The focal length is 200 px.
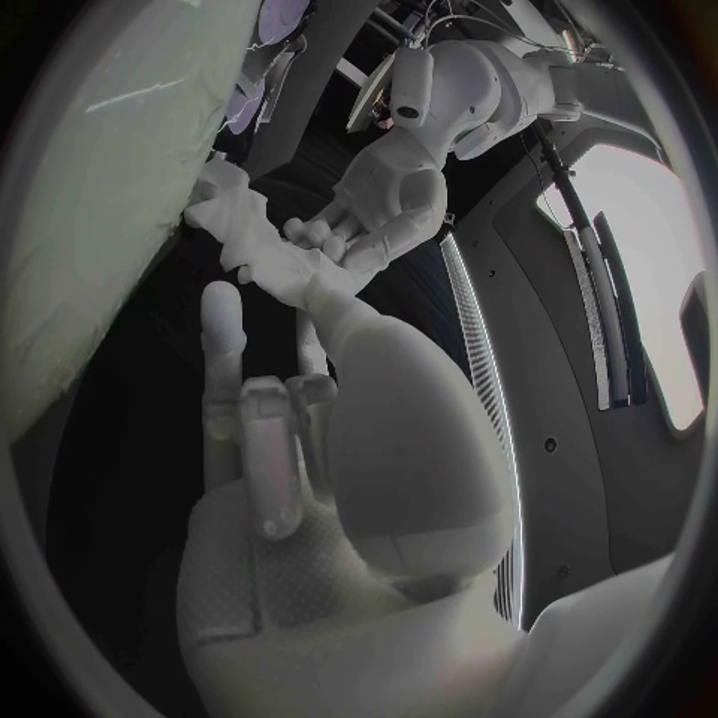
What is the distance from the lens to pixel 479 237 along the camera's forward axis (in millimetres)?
2024

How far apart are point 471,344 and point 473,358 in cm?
12.1

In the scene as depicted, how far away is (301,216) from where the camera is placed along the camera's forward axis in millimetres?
881

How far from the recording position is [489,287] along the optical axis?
172.1 centimetres

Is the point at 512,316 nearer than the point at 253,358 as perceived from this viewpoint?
No

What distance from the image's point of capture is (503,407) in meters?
1.204

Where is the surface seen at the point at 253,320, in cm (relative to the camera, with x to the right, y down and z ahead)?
(-29.5, -8.9, 55.0)

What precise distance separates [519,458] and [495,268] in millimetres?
1495

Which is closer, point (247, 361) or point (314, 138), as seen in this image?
point (247, 361)

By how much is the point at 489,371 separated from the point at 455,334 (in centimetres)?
38.1

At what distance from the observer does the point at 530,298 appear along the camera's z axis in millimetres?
1263

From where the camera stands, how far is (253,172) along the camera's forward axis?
312 mm

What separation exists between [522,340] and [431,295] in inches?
32.10

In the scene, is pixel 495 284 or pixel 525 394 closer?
pixel 525 394

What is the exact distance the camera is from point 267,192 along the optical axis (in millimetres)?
781

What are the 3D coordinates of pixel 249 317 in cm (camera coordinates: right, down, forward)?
(-30.7, -9.6, 54.3)

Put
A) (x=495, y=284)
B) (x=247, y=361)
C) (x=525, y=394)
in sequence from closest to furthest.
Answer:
(x=247, y=361) < (x=525, y=394) < (x=495, y=284)

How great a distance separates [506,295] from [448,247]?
4.219 ft

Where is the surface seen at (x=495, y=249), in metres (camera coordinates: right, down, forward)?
(1.545, -0.948, 1.734)

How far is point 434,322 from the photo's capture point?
1372mm

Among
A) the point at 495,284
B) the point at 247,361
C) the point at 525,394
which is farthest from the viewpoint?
the point at 495,284

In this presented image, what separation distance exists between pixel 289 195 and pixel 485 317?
1833mm

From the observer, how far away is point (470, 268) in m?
2.061
